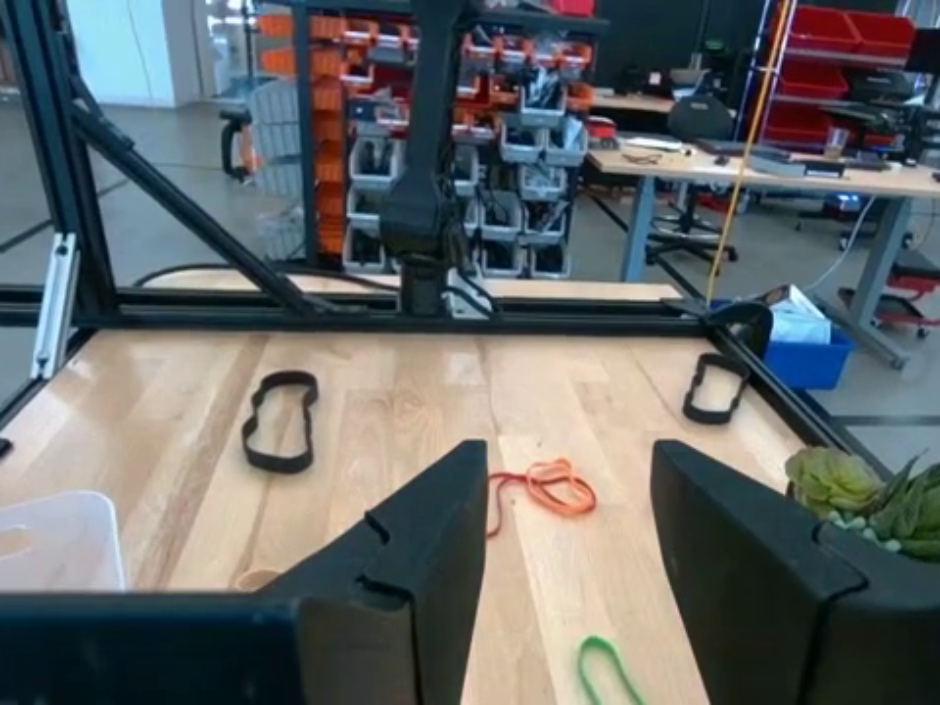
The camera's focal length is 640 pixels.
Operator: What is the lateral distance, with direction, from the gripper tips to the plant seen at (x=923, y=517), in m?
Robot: I'd say 0.245 meters right.
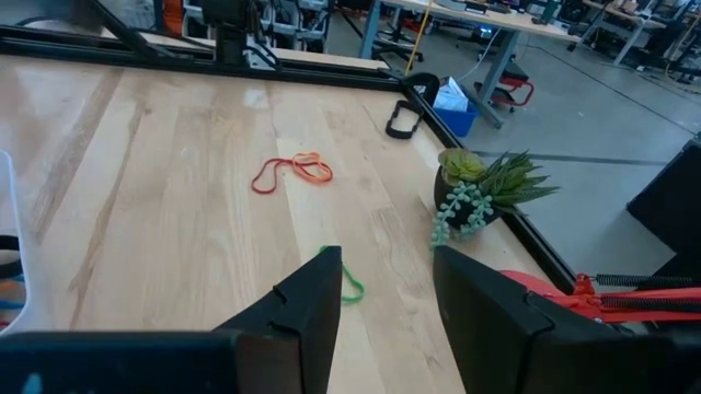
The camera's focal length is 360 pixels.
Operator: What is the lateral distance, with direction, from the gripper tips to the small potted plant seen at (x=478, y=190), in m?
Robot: I'd say 0.136 meters right.
